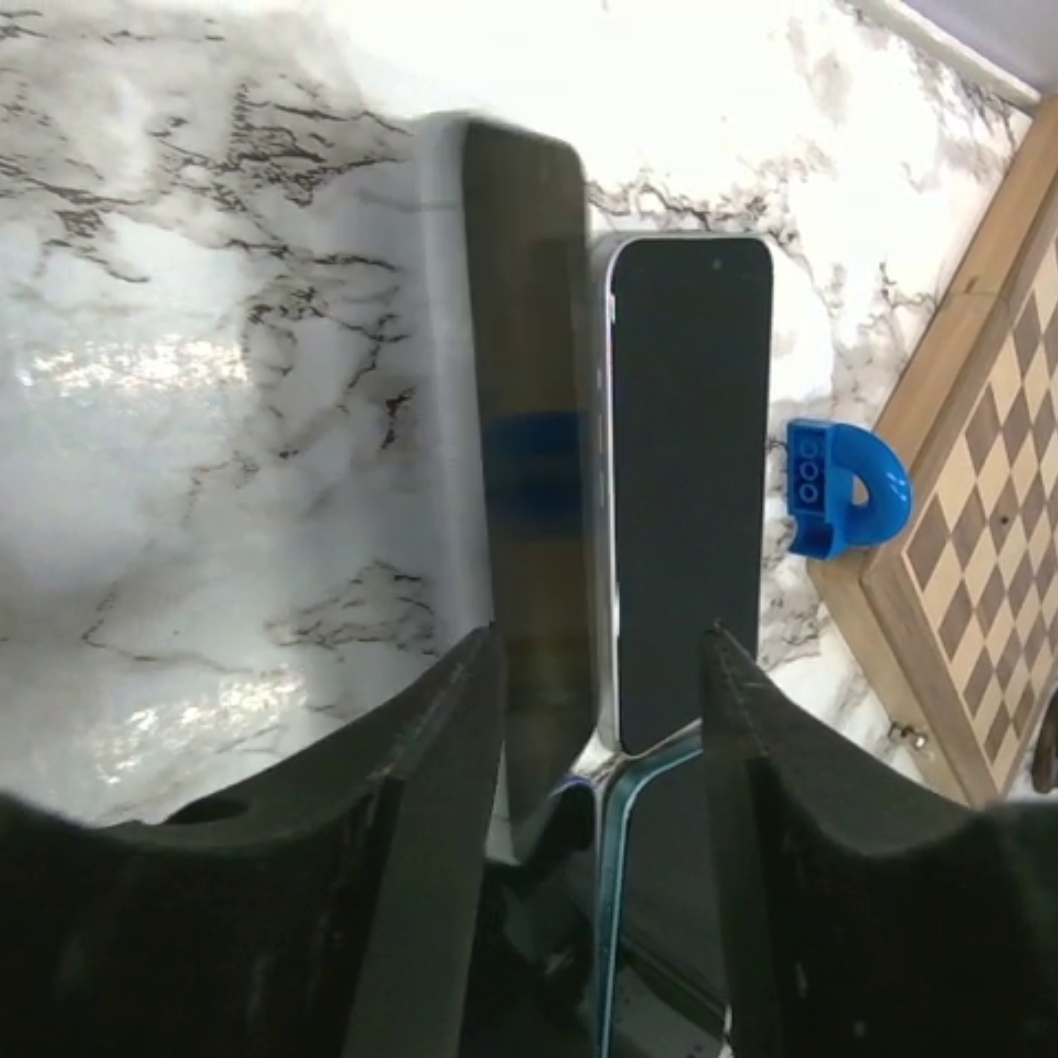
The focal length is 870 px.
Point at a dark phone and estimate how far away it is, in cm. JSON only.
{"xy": [688, 314], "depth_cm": 23.0}
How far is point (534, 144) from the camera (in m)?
0.19
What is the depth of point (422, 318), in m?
0.18
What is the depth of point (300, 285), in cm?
15.9
